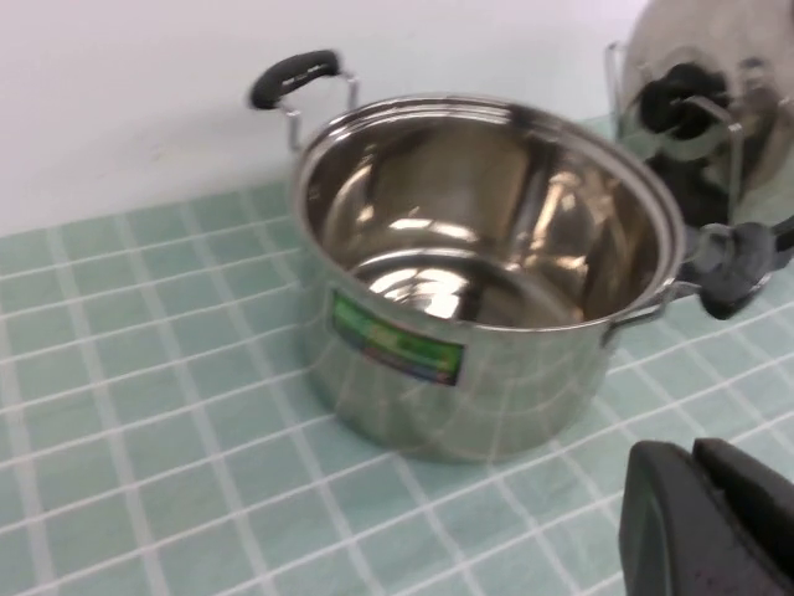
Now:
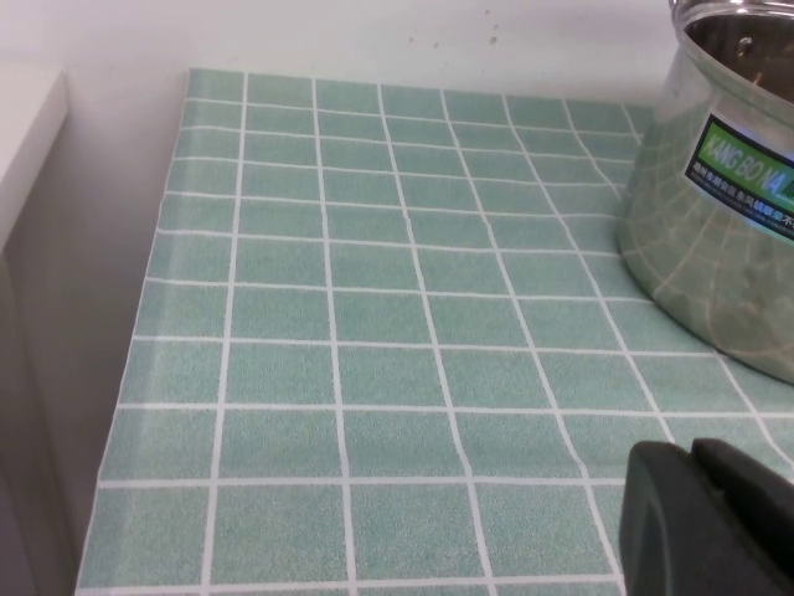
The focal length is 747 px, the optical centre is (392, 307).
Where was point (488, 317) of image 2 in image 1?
[195, 490]
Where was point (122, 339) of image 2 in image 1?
out of view
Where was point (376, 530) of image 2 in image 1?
out of view
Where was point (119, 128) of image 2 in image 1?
out of view
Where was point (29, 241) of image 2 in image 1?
out of view
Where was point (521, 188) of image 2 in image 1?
[213, 315]
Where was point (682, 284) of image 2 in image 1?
[353, 407]
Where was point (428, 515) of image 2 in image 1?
out of view
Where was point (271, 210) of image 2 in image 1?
out of view
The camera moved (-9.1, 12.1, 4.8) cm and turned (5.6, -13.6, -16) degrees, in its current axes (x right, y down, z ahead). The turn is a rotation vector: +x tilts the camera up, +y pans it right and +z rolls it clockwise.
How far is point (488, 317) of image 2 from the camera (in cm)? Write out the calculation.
Match in image 1: (195, 490)
Lens distortion: small
With the camera's turn undone = (195, 490) rotated by (-5.6, 13.6, 16) degrees = (320, 523)
Disparity in y = 523 - 317 = 206 px
Pixels from centre = 523 - 307 = 216 px
Depth = (focal length * move down - pixels from centre * move ahead) / disparity = (747 * 12.1 - 216 * 4.8) / 206 = (9038.7 - 1036.8) / 206 = 8001.9 / 206 = 38.8 cm
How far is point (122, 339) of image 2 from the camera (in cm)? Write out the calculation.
Match in image 1: out of view, so can't triangulate
Estimated depth: about 71.3 cm
